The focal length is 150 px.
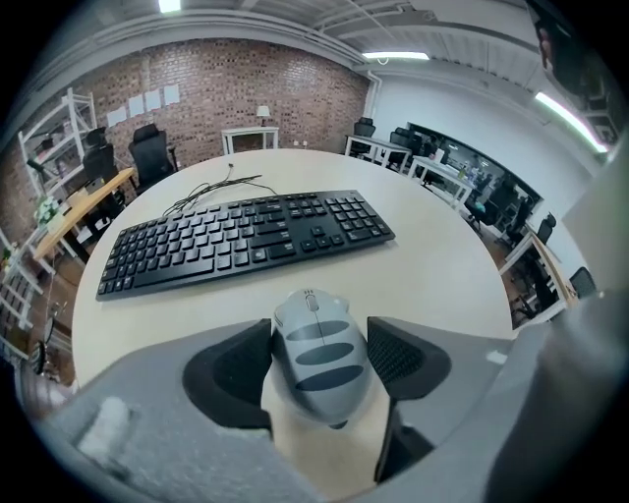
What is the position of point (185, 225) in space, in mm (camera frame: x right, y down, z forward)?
(-176, -28, 157)

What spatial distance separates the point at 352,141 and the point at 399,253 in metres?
3.740

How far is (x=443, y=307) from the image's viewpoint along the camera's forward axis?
0.142 meters

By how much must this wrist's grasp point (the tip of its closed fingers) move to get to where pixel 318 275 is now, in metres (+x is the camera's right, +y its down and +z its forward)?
(-0.006, -0.022, 0.049)

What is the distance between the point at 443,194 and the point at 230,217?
439.6 centimetres

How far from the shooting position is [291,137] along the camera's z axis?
2.687 metres

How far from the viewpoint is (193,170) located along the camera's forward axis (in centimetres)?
38.4

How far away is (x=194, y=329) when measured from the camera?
100 millimetres

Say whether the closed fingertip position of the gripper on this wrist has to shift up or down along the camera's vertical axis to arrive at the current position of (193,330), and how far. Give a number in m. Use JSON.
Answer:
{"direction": "down", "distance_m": 0.023}

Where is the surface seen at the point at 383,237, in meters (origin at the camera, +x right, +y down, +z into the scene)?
(0.094, -0.013, 0.199)

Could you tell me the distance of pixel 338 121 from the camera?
3.048 meters

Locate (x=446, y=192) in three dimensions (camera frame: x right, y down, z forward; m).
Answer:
(3.280, -1.385, 2.899)

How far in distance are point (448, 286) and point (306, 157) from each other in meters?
0.621

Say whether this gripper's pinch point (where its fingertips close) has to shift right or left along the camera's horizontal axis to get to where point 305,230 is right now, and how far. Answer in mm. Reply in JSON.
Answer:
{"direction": "left", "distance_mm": 23}

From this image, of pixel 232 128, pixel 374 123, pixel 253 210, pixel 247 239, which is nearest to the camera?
pixel 247 239

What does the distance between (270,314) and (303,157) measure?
0.602m

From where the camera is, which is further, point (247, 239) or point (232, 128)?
point (232, 128)

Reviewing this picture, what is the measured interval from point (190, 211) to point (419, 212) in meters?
0.461

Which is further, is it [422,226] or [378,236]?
[422,226]

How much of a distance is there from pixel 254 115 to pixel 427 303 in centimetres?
325.6

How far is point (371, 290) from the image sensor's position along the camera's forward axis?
0.501ft

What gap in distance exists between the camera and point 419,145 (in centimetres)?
282.6

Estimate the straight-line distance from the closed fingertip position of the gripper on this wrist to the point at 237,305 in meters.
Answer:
0.085

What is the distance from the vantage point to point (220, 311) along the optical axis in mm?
116

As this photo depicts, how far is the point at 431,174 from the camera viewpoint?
220.8 centimetres

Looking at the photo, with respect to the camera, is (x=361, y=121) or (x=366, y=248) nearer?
(x=366, y=248)

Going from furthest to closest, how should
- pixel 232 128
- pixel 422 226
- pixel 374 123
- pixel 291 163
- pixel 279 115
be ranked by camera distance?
pixel 374 123, pixel 279 115, pixel 232 128, pixel 291 163, pixel 422 226
